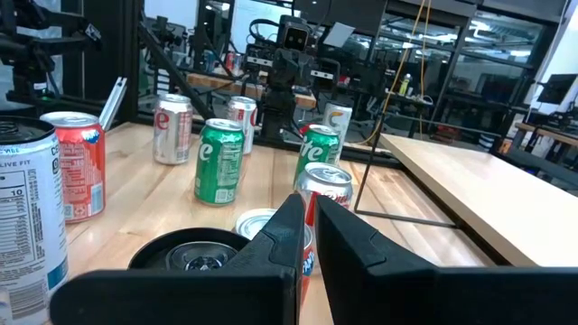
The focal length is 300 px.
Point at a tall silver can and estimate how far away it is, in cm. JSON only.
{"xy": [173, 108], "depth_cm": 51.3}
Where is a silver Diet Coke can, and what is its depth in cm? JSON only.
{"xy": [323, 180], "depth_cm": 30.1}
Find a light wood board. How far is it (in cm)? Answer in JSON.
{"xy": [517, 208], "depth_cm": 27.0}
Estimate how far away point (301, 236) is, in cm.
7.5
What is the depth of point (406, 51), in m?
4.448
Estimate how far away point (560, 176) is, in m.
2.892
